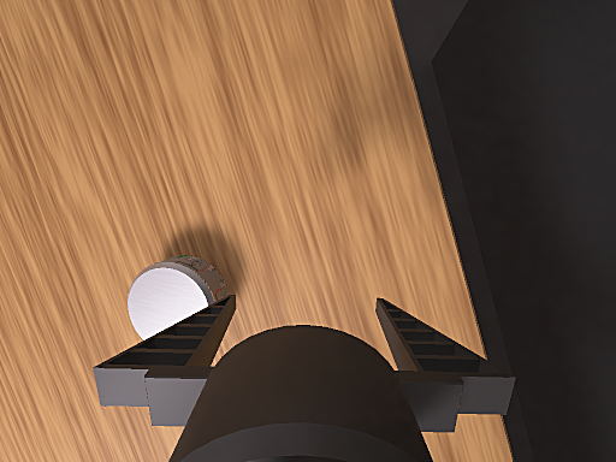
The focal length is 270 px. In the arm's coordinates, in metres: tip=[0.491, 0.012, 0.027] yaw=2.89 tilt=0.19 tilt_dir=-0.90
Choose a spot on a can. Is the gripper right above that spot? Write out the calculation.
Can: at (172, 292)
Going straight down, the gripper lands at: (320, 267)
Gap right in the image ≈ -0.122 m
Gap up in the image ≈ -0.021 m
Image right, in the arm's axes = (cos(yaw), sin(yaw)) = (cos(2.89), sin(2.89)) = (-0.969, 0.249)
Image up, in the arm's axes = (-sin(yaw), cos(yaw)) = (-0.249, -0.969)
Move = gap right × image right + gap up × image up = -0.122 × (-0.969, 0.249) + (-0.021) × (-0.249, -0.969) = (0.123, -0.010) m
Goal = tip + move = (0.491, 0.012) + (0.123, -0.010) = (0.614, 0.002) m
Length of the move = √(0.123² + (-0.010)²) = 0.123 m
Lined up (within 0.02 m)? 0.123 ≥ 0.02, so no
